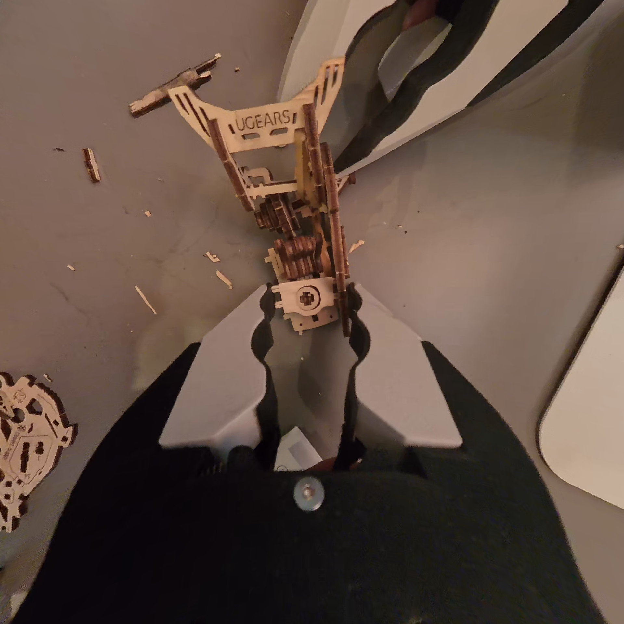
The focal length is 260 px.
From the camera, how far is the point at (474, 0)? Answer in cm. The point at (474, 0) sits about 9.8 cm away.
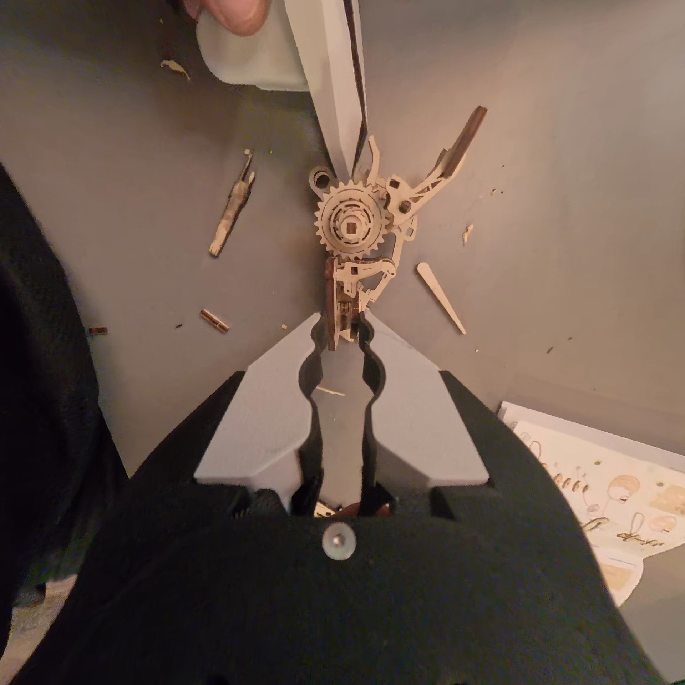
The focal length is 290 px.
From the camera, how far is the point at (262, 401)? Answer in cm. The point at (262, 401) sits about 8.2 cm away.
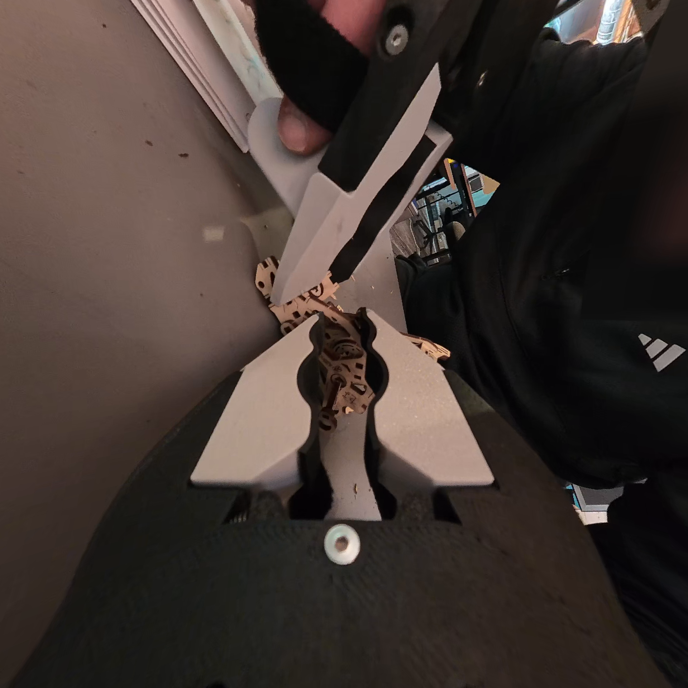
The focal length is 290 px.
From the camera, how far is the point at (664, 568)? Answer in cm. The point at (664, 568) sits about 22.4 cm away.
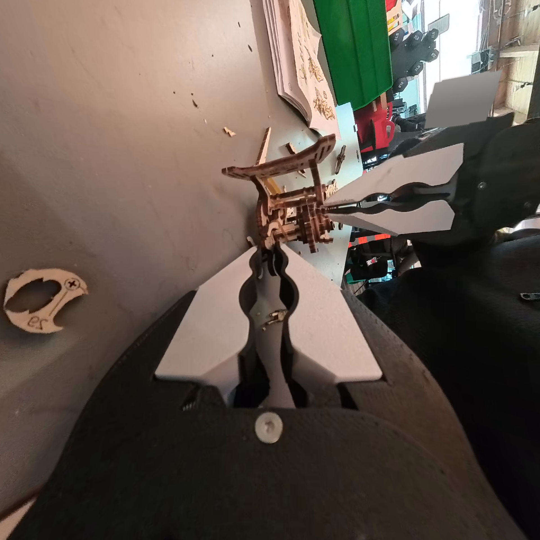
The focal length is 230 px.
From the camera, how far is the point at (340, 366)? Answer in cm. The point at (340, 366) sits about 6.5 cm away.
